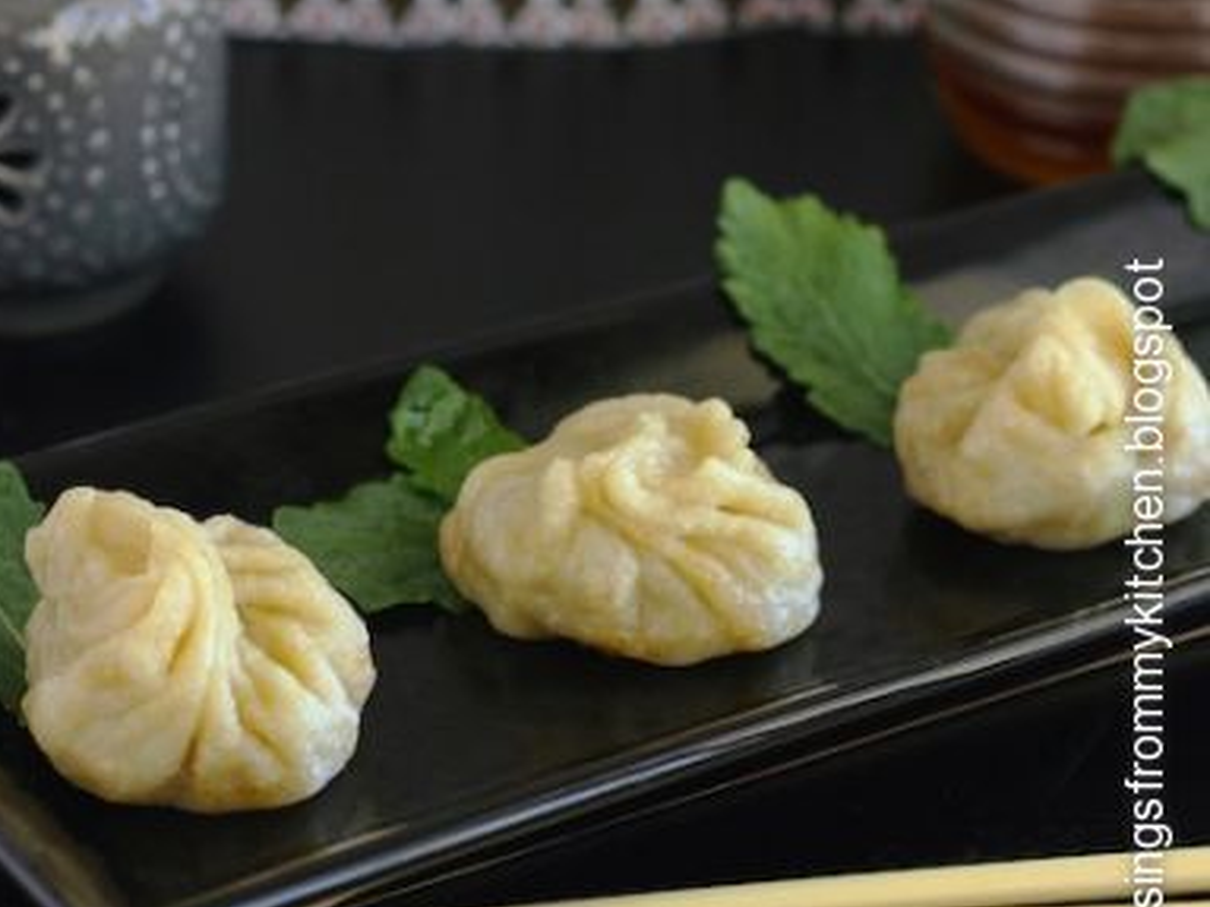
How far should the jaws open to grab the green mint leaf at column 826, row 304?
Something like 0.023 metres.
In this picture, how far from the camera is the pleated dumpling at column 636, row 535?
Depth: 0.682 metres.
